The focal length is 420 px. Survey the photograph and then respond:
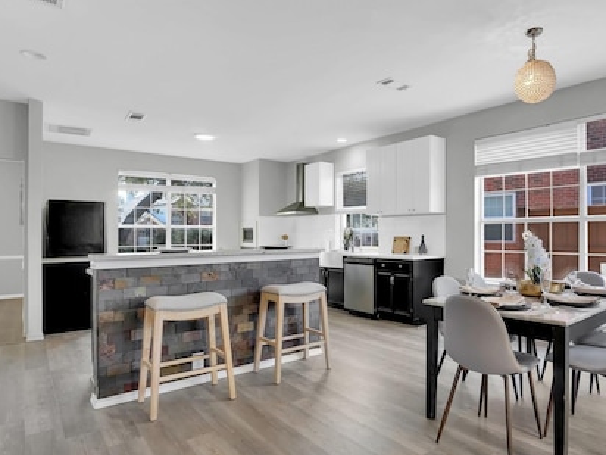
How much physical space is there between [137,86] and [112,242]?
3.93 metres

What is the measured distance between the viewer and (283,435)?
2.52 metres

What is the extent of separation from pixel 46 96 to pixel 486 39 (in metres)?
4.58

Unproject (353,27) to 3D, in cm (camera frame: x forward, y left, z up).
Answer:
(311, -39, 146)

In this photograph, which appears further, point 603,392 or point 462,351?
point 603,392

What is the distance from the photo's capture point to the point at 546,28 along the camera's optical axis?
2932 mm

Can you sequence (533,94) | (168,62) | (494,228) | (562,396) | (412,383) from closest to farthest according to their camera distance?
(562,396), (533,94), (412,383), (168,62), (494,228)

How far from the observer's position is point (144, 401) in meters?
3.19

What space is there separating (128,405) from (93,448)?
0.62 m

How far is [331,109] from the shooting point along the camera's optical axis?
5.17m

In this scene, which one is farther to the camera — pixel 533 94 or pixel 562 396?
pixel 533 94

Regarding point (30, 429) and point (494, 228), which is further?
point (494, 228)

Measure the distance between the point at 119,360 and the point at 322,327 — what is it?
1.58 meters

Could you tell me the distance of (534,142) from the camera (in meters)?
4.43

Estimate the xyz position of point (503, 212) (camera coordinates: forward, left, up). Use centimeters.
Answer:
(481, -243, 18)

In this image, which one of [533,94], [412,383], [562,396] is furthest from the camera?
[412,383]

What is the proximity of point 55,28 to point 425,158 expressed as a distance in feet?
12.8

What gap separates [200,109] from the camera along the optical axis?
5.37 metres

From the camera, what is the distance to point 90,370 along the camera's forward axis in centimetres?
402

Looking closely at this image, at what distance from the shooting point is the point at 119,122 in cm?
606

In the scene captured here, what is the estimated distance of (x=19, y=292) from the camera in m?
8.58

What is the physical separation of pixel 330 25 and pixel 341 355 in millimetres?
2880

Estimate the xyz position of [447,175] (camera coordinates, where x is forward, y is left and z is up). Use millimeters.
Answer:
(5360, -1926, 674)
